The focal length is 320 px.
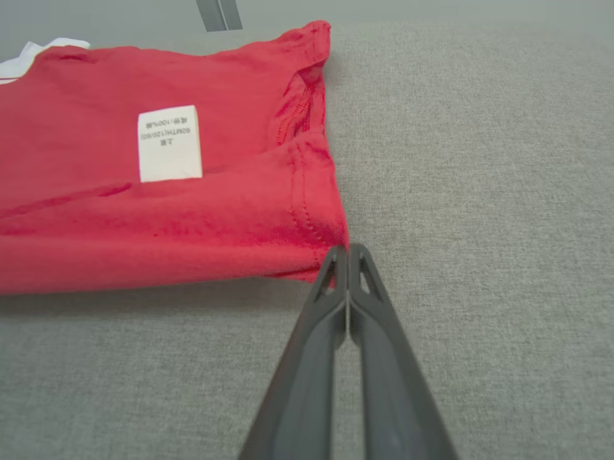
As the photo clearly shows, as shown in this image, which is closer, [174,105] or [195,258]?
[195,258]

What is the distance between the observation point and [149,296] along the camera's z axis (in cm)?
15.6

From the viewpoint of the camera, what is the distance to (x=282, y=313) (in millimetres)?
143

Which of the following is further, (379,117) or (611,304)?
(379,117)

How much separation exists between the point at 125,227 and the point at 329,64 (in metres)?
0.21

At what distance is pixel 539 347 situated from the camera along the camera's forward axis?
11.9cm

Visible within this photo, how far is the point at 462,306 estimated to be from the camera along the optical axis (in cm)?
13.2

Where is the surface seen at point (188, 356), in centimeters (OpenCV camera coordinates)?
(-5.0, 5.4, 13.9)

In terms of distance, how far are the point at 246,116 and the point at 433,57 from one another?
0.18m

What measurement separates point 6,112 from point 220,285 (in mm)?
224

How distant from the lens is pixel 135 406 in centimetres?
13.2

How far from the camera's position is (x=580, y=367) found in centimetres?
11.3

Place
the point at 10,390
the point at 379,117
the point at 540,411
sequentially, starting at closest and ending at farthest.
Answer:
the point at 540,411 → the point at 10,390 → the point at 379,117

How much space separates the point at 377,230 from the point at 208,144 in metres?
0.11

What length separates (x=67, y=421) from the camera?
0.437 feet

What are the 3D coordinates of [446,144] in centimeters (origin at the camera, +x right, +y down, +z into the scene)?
(8.7, -5.4, 19.1)

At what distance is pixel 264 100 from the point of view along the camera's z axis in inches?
8.51

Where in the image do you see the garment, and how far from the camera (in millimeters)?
(87, 218), 150 millimeters
